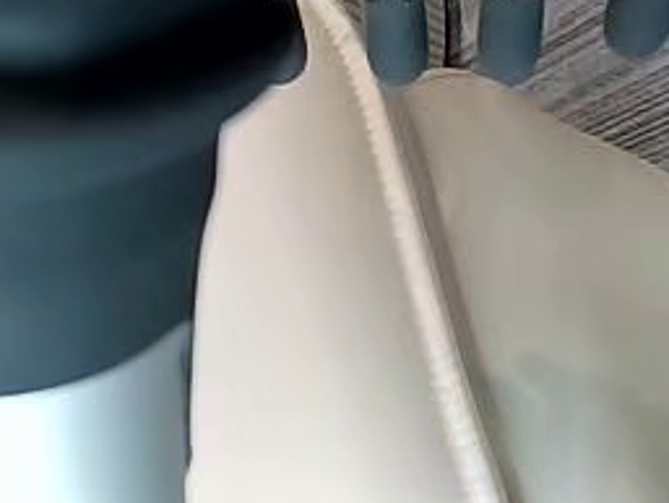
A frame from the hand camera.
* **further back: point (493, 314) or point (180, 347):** point (493, 314)
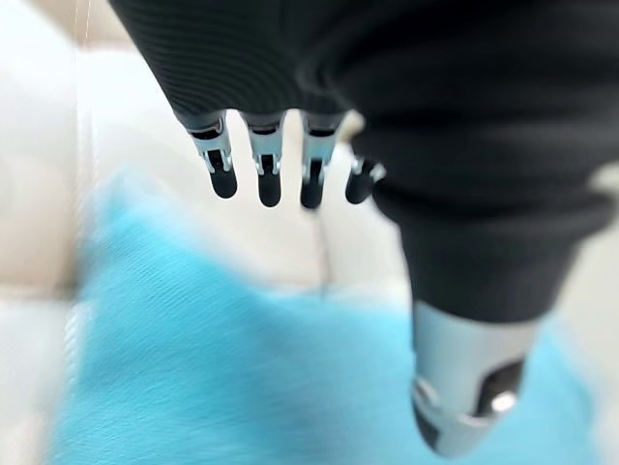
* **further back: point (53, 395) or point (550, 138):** point (53, 395)
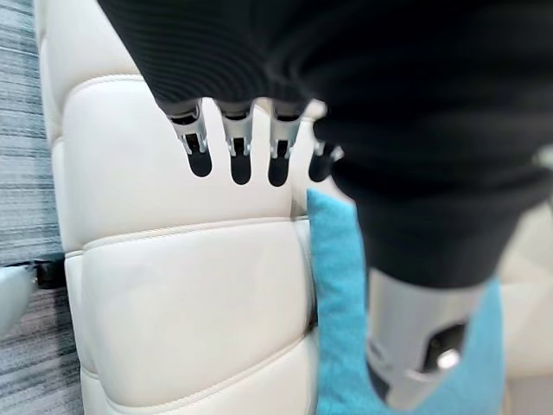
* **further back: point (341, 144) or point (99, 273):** point (99, 273)
